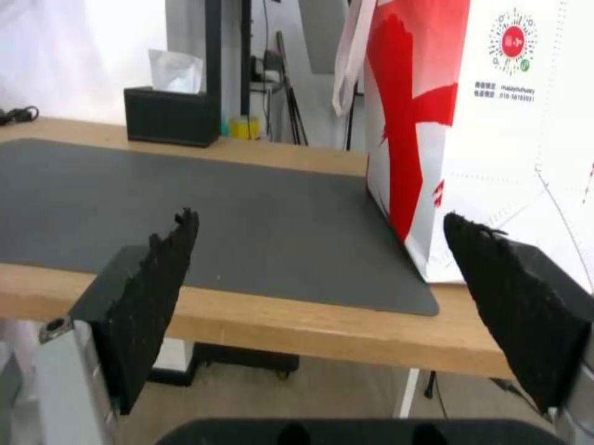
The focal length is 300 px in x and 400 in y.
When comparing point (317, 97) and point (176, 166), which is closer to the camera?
point (176, 166)

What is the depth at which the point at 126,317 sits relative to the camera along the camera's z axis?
0.078 metres

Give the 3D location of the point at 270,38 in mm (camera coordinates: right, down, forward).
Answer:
(-295, -1349, 2915)

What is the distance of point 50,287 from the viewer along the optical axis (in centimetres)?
28.8

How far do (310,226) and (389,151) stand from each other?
0.449 feet

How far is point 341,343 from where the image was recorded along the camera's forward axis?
27.7 centimetres

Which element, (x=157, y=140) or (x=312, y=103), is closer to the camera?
(x=157, y=140)

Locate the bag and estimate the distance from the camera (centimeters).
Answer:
(495,123), 29.2 centimeters

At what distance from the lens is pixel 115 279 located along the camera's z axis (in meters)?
0.081

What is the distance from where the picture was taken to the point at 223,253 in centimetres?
36.2

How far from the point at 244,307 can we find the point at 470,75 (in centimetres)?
27.3

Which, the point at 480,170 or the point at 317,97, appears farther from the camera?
the point at 317,97

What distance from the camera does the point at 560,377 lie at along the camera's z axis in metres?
0.078

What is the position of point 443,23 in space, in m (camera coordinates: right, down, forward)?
(0.138, -0.144, 0.289)

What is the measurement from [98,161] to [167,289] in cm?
62.2

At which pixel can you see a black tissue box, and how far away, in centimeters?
[172,115], 72.8 centimeters

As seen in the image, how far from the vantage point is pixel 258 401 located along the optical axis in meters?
1.273

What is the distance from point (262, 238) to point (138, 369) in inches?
12.53

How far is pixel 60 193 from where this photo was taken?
18.08 inches
